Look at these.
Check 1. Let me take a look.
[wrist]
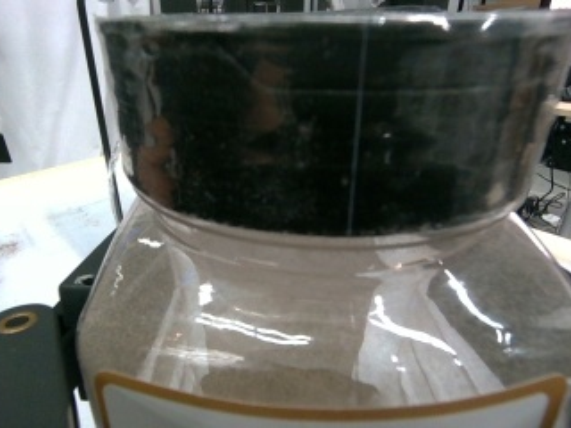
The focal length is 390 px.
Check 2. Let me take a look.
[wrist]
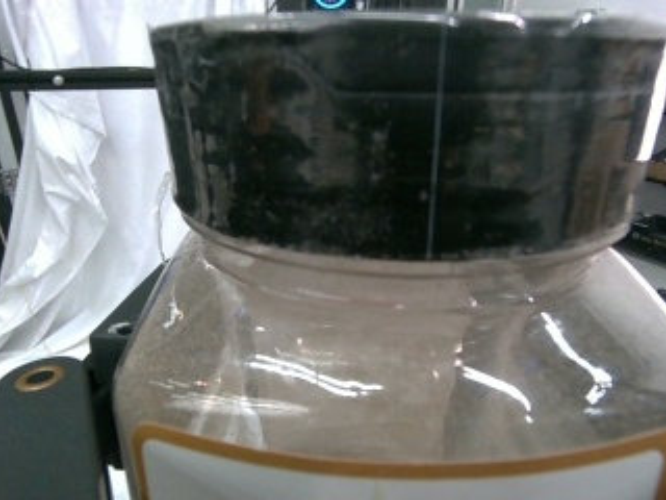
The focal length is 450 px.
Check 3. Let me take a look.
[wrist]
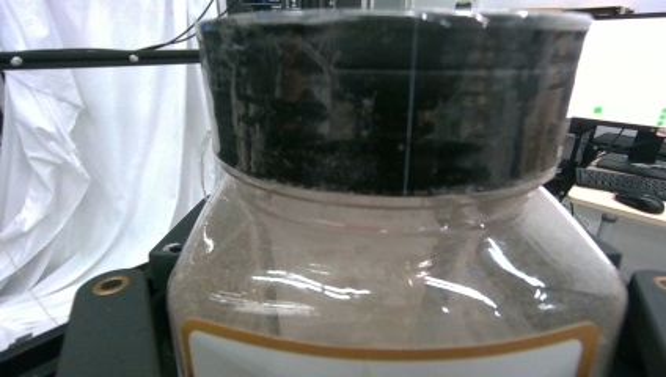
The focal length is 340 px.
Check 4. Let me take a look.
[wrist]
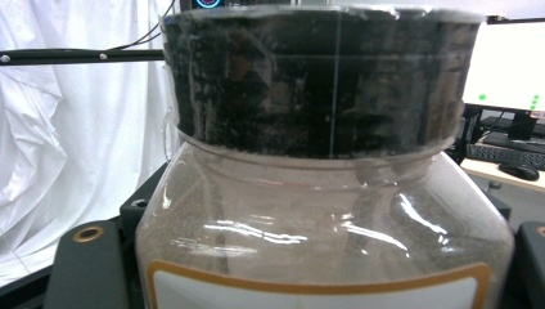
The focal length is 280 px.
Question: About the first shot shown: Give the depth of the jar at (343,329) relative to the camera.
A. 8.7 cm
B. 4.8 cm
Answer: B

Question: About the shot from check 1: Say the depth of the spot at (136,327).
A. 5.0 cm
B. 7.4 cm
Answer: A

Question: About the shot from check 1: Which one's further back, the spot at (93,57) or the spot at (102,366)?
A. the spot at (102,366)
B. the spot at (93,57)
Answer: B

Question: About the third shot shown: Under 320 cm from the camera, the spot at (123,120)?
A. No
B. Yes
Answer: B

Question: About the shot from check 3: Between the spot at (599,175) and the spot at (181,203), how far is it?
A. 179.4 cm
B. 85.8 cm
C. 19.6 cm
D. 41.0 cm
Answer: A

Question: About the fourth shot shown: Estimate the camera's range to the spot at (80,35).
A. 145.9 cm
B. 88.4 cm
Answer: A

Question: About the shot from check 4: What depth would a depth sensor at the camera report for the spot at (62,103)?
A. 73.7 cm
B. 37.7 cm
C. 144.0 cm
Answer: C

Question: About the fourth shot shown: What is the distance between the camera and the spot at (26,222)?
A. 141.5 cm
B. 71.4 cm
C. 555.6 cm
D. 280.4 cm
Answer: A

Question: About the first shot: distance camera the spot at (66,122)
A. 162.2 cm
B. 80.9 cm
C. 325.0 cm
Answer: A

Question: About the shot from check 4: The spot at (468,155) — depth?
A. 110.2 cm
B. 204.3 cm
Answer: A

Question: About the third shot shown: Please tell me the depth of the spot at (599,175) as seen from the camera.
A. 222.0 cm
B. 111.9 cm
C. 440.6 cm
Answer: B

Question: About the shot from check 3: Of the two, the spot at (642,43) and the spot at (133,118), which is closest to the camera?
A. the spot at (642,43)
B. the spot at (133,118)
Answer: A

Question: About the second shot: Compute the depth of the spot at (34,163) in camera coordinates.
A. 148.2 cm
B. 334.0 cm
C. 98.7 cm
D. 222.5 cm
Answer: A

